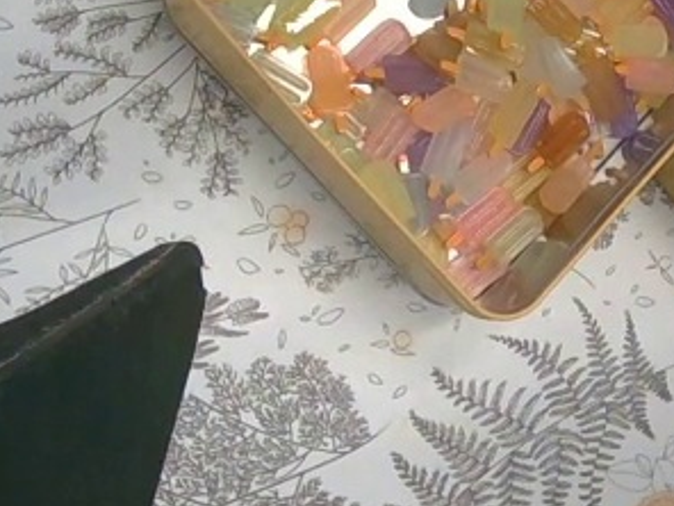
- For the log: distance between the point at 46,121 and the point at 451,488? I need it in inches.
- about 8.5 in
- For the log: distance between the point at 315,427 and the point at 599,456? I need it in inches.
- about 5.2 in
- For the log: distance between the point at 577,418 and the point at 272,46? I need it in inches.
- about 8.2 in
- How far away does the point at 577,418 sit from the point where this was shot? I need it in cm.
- about 39.6 cm
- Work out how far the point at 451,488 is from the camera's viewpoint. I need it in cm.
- about 38.3 cm
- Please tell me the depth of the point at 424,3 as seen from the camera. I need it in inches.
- about 14.2 in
